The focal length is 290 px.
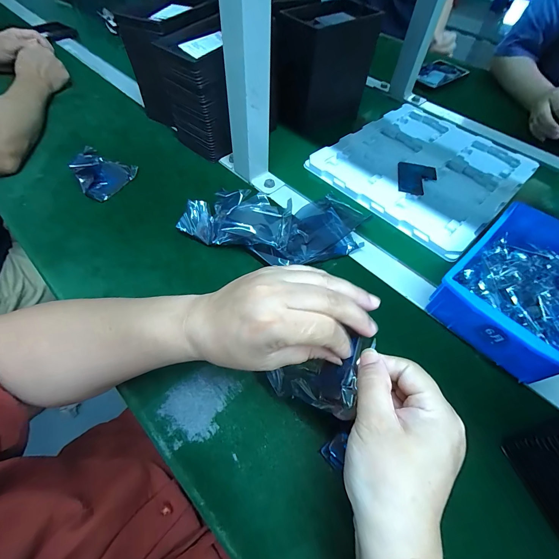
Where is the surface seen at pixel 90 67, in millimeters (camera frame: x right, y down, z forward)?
(-453, -508, 698)

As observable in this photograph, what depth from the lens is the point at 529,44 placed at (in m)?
0.69

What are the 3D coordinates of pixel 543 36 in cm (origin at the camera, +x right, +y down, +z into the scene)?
(60.5, -55.6, 66.7)

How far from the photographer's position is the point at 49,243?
37.0 cm

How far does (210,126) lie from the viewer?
0.45 metres

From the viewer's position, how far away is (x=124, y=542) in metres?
0.22

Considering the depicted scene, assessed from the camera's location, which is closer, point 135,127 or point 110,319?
point 110,319

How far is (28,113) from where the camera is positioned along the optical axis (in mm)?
450

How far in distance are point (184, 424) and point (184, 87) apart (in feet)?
1.42

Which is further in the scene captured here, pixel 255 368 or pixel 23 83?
pixel 23 83

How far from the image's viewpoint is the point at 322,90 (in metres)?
0.52

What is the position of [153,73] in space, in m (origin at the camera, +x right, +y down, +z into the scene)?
(-0.200, -0.328, 0.463)

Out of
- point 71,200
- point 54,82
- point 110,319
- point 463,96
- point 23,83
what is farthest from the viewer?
point 463,96

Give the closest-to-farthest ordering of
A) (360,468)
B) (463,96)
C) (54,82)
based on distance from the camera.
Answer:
1. (360,468)
2. (54,82)
3. (463,96)

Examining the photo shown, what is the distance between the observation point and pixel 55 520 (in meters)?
0.20

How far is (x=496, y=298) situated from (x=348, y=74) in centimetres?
44.4

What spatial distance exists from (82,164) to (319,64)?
0.40m

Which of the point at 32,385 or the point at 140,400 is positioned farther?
the point at 140,400

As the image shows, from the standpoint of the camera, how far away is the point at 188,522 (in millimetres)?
276

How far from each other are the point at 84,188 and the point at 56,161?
0.297 ft

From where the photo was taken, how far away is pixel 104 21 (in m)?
0.78

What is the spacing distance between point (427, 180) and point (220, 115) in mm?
340

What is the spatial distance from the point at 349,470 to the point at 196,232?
0.31m
